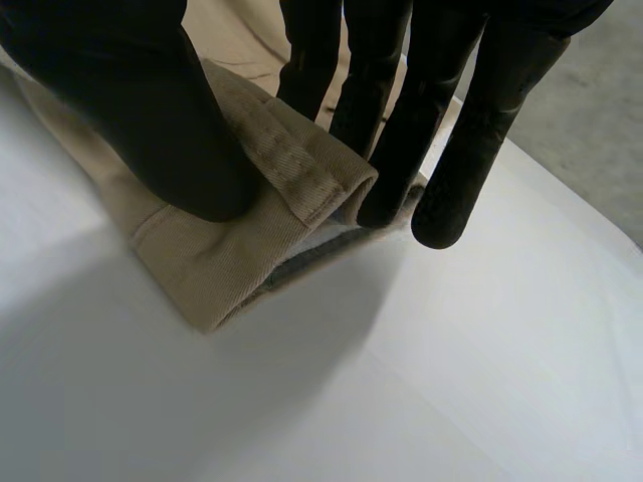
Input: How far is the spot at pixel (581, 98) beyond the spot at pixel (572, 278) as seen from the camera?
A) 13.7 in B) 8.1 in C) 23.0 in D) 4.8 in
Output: B
